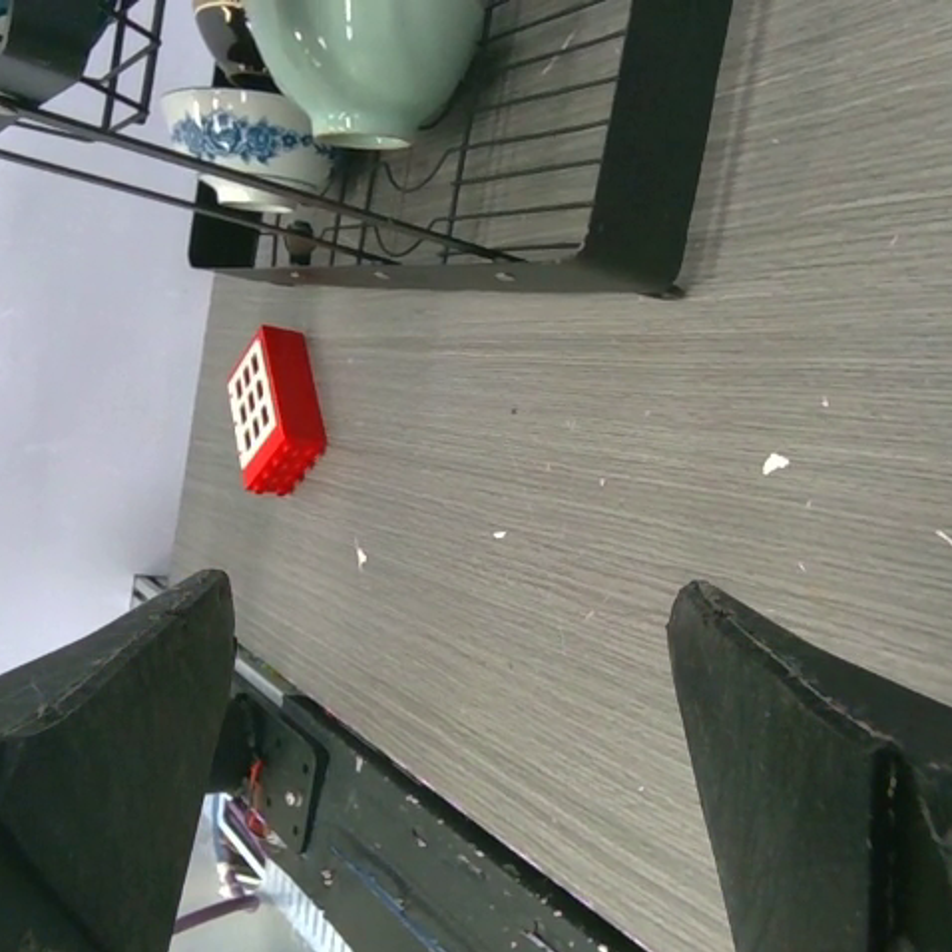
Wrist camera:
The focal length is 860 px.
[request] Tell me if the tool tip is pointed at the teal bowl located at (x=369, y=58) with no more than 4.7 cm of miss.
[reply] Nope
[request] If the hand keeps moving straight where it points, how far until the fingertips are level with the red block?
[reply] Approximately 30.9 cm
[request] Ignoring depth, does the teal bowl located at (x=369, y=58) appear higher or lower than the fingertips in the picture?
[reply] Higher
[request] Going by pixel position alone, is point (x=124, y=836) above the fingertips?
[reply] Nope
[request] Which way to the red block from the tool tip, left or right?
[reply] Left
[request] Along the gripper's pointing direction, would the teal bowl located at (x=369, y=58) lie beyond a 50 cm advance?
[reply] Nope
